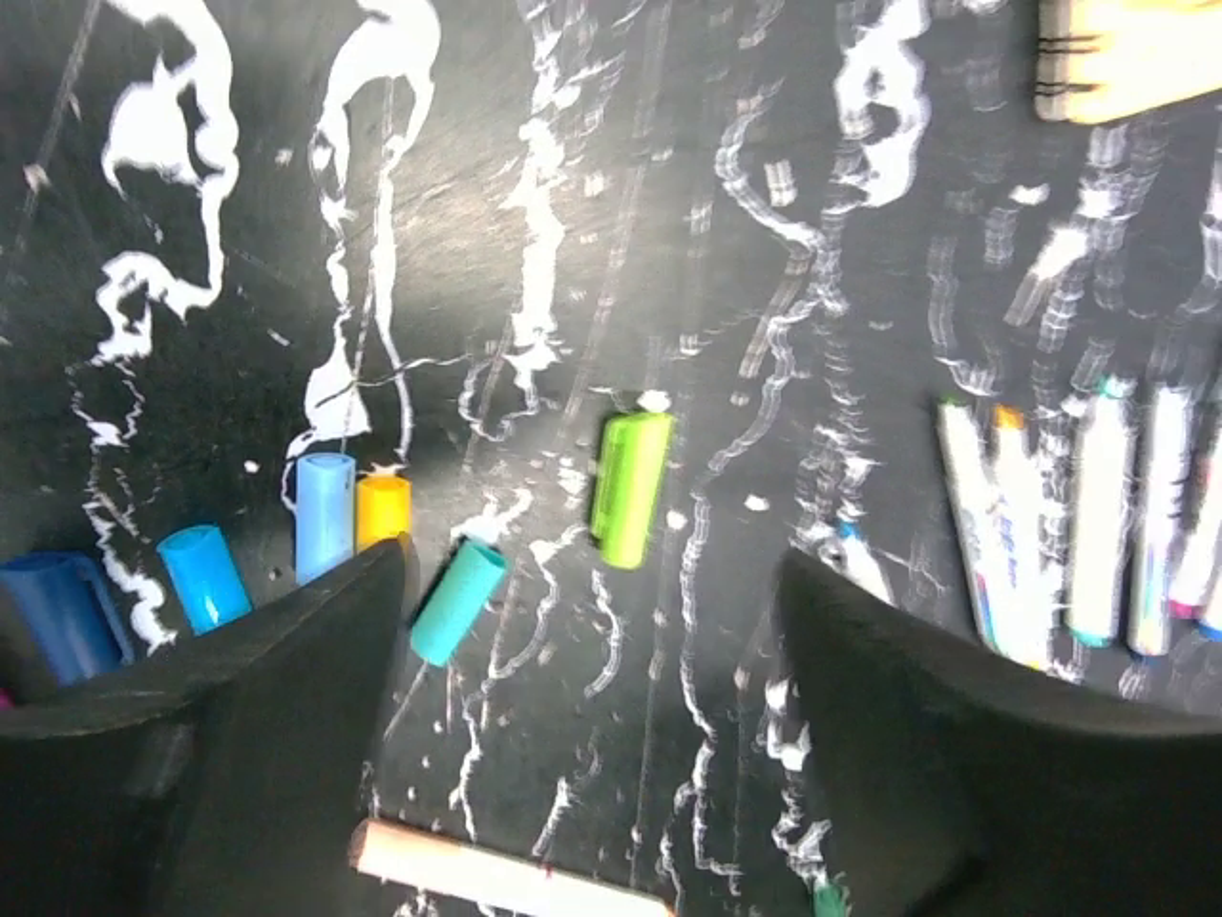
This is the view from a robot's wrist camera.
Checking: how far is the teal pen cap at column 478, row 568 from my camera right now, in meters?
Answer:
0.185 m
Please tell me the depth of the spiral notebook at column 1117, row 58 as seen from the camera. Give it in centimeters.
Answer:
20.7 cm
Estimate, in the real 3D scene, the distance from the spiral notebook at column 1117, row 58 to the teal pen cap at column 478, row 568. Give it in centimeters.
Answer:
22.4 cm
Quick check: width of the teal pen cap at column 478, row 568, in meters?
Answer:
0.013 m
